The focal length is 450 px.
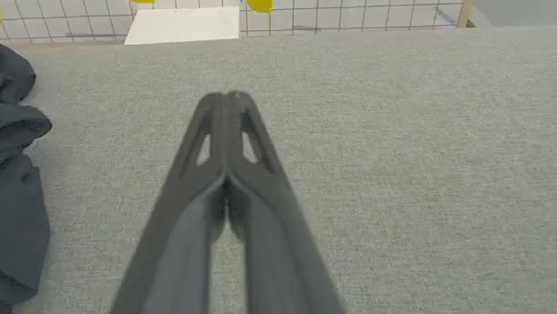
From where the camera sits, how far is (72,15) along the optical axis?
0.91 m

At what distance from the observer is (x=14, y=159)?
0.811 feet

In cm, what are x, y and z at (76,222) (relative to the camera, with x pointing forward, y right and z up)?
(27.5, -12.4, -4.1)

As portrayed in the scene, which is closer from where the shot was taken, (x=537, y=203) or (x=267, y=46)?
(x=537, y=203)

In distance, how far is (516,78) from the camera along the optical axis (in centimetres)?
38.3

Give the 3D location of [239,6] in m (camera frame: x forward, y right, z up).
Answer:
(0.931, -0.082, 0.319)

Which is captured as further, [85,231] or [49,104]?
[49,104]

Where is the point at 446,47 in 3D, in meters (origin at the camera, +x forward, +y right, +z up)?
(0.418, 0.148, 0.099)

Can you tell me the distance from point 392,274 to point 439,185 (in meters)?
0.07

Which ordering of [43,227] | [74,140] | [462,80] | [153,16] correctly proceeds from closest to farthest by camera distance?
[43,227]
[74,140]
[462,80]
[153,16]

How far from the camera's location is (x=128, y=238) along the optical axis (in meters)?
0.27

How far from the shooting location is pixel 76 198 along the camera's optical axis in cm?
28.7

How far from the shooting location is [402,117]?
345 mm

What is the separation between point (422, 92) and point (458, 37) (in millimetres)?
107

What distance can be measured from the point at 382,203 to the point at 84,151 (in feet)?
0.67

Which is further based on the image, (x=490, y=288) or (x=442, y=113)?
(x=442, y=113)

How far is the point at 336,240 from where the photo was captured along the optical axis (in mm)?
269

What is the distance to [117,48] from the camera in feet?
1.39

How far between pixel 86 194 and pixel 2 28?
863 mm

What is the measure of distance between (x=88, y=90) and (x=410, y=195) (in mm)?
266

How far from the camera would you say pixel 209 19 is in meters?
0.89

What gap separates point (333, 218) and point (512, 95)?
18.7 cm

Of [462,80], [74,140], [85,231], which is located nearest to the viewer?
[85,231]
